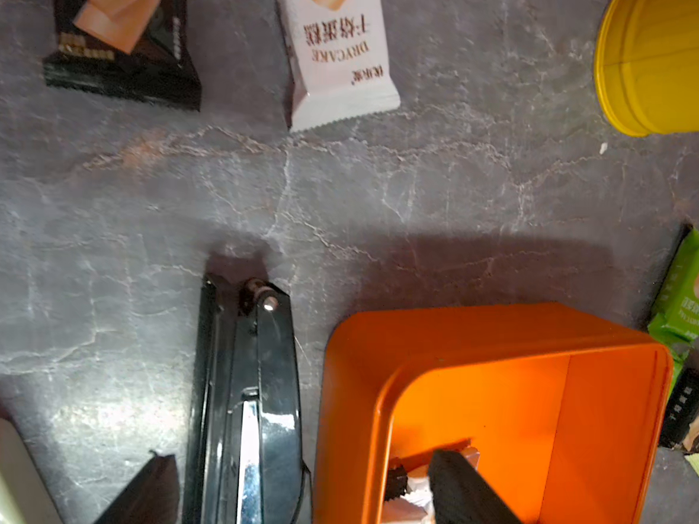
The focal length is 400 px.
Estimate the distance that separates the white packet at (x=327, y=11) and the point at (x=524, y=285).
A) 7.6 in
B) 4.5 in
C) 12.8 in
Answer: A)
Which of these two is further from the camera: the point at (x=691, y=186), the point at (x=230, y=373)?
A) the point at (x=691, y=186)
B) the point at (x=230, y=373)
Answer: A)
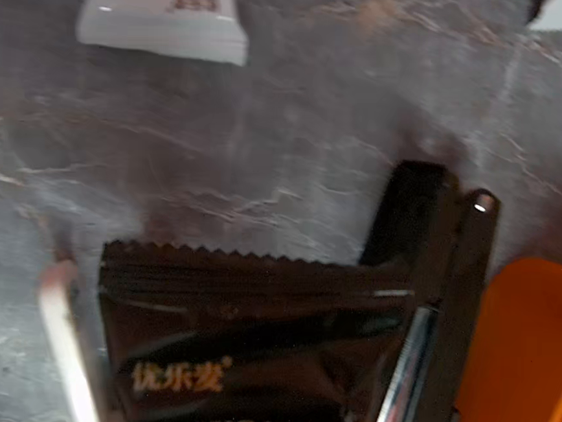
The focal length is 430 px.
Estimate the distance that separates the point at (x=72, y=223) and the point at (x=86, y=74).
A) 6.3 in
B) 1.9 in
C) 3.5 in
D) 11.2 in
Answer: B)
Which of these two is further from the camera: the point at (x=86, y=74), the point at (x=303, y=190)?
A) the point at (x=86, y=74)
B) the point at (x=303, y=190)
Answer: B)
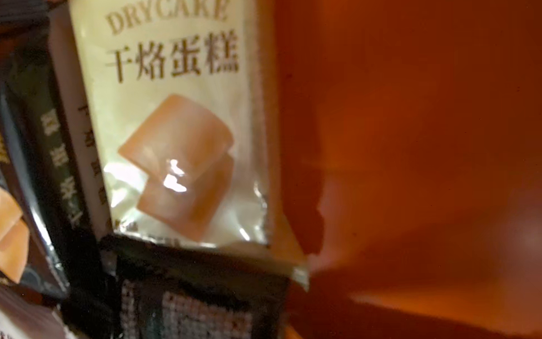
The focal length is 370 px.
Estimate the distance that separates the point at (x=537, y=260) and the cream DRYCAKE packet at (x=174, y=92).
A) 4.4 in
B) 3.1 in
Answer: B)
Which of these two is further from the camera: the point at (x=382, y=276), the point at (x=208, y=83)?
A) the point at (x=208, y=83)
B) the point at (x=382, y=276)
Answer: B)
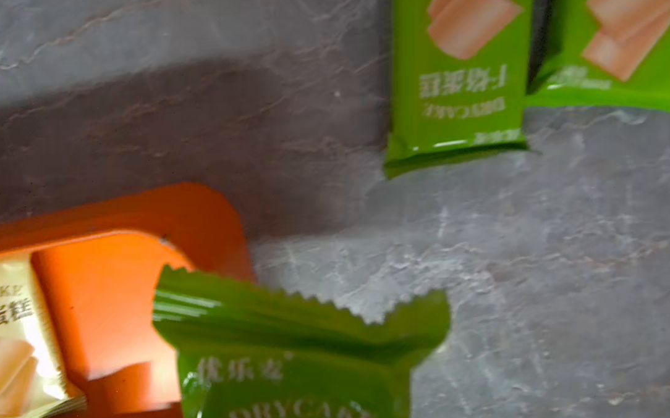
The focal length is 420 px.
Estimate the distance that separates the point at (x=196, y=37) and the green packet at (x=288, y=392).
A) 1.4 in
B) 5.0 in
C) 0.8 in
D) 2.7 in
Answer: B)
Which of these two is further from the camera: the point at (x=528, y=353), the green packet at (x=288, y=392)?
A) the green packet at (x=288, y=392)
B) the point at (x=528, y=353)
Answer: B)
